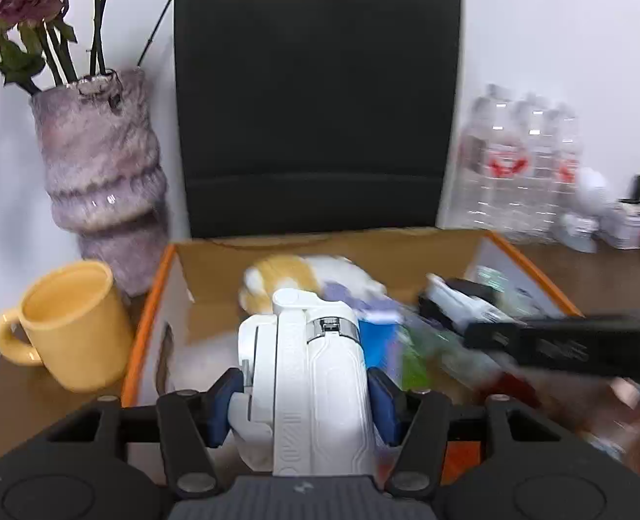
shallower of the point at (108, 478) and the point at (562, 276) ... The point at (108, 478).
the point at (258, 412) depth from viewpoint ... 118 millimeters.
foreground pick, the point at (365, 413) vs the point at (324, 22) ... The point at (365, 413).
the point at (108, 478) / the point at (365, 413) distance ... 89 millimeters.
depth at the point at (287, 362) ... 133 millimeters.
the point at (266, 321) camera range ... 154 millimeters.
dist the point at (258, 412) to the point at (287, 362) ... 23 millimeters.
